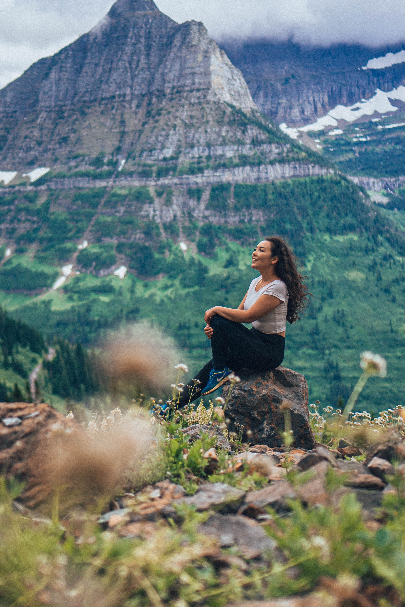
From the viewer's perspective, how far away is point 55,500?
4454 mm

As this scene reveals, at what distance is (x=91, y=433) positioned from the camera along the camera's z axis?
19.9 feet

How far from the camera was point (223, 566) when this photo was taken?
3.73 m

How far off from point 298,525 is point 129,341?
8.03 meters

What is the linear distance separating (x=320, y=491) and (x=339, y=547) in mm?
1190

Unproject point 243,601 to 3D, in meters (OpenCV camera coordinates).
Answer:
(0.28, 2.03, 3.27)

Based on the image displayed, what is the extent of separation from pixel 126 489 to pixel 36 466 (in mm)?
1113

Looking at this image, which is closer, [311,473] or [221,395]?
[311,473]

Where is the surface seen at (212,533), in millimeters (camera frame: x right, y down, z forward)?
(82, 2016, 4191)

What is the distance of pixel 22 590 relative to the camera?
3.18m

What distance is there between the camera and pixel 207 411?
9.84m

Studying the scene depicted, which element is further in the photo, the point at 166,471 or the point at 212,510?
the point at 166,471

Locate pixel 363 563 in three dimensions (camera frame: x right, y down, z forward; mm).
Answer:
(1056, 1725, 3223)

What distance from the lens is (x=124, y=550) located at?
10.9ft

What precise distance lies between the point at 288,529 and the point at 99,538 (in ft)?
4.83

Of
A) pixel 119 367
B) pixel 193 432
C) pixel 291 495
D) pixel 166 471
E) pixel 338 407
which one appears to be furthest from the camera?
pixel 338 407

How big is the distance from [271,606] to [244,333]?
6.76m

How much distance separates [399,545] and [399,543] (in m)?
0.03

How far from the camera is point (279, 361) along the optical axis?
10.2m

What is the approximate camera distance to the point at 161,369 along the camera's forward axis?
33.8 ft

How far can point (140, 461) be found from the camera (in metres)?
5.62

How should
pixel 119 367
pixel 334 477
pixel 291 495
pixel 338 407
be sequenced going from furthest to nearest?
pixel 338 407 > pixel 119 367 > pixel 291 495 > pixel 334 477

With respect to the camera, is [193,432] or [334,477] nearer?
[334,477]
